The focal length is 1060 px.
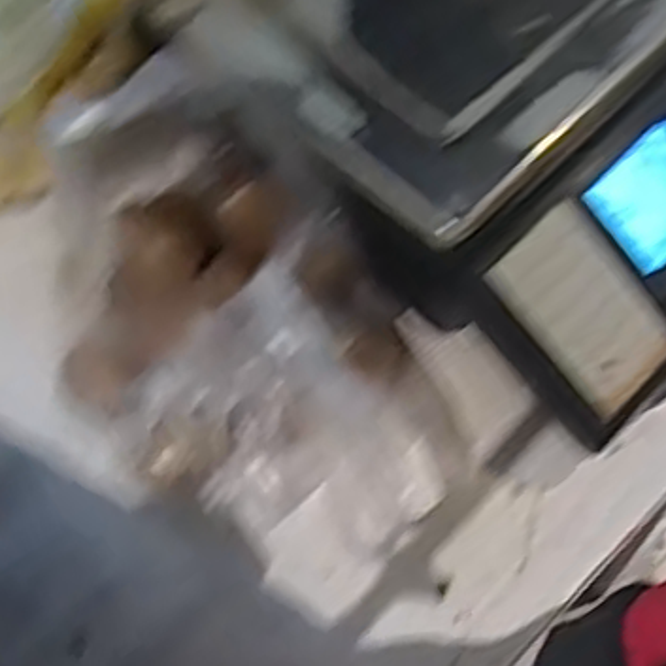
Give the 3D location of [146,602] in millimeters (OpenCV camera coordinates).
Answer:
(-121, 176, 698)

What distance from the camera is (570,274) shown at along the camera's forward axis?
26.46 inches

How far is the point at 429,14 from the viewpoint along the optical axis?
69.6 cm

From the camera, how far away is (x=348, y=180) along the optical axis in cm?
63.9

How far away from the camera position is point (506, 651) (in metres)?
0.659

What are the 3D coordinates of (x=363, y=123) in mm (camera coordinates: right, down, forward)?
(19, -129, 655)

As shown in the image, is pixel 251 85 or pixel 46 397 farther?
pixel 46 397

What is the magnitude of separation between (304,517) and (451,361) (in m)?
0.150

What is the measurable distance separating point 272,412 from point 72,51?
0.866 feet

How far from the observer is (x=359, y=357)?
2.242 feet

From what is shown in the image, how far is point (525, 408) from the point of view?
2.332 feet

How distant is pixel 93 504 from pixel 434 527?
233 mm

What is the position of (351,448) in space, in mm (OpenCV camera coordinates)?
(12, 71, 647)

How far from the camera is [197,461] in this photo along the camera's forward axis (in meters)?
0.687

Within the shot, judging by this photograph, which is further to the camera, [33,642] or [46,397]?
[46,397]

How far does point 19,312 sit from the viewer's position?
0.759 meters

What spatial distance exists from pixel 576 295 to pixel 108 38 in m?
0.348

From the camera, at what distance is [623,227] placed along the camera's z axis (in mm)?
688

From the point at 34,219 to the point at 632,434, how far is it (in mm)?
443

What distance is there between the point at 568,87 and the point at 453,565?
31.5cm
